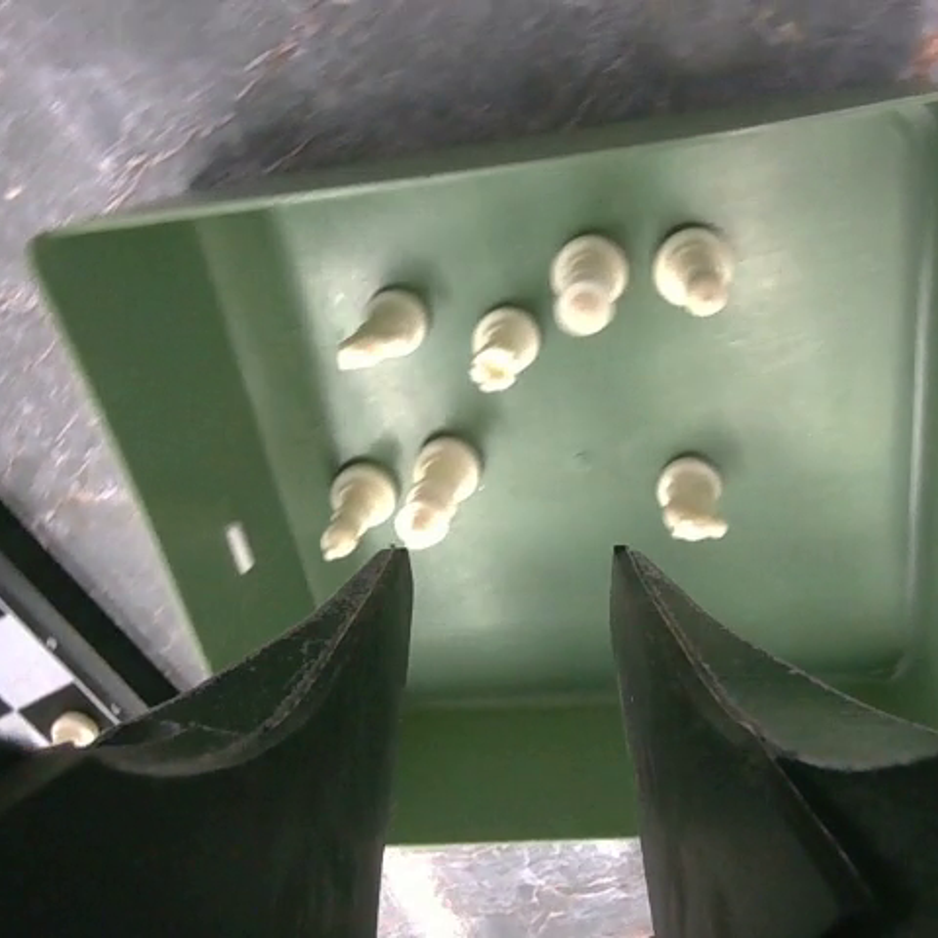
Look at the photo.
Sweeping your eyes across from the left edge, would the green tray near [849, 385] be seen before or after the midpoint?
after
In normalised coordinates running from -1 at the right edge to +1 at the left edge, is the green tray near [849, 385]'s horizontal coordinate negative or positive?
negative
